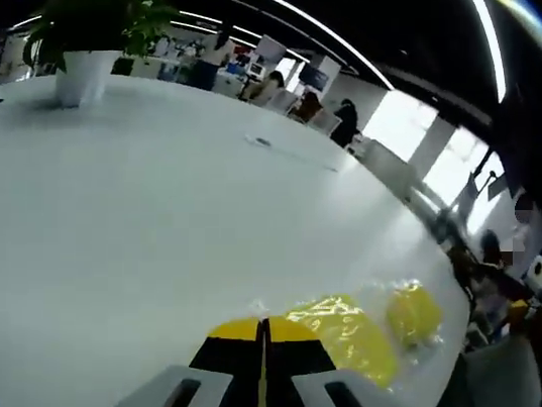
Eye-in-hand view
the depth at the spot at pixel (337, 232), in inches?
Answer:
about 12.2 inches
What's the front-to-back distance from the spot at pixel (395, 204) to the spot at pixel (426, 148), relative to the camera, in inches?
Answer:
about 124.1 inches
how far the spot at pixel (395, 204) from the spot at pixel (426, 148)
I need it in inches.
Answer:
about 181.9 inches
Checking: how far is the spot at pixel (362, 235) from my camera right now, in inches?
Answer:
about 13.6 inches
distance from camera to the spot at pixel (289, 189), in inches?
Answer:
about 13.9 inches
